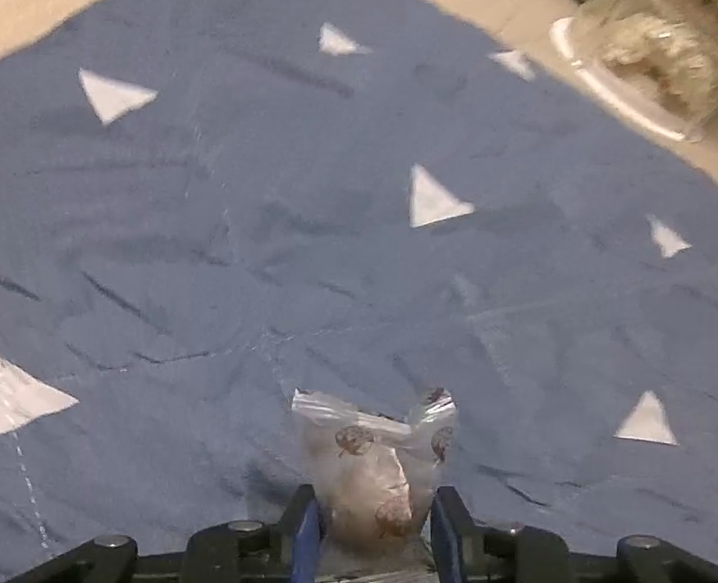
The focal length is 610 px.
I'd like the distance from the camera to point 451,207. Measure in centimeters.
Approx. 32.8 centimeters.

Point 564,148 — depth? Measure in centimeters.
Approx. 40.7 centimeters.

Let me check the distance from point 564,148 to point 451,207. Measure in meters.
Approx. 0.135 meters.

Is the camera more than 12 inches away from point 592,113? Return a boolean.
True

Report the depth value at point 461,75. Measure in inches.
Approx. 16.0 inches.

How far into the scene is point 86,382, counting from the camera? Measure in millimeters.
Approx. 202 millimeters.

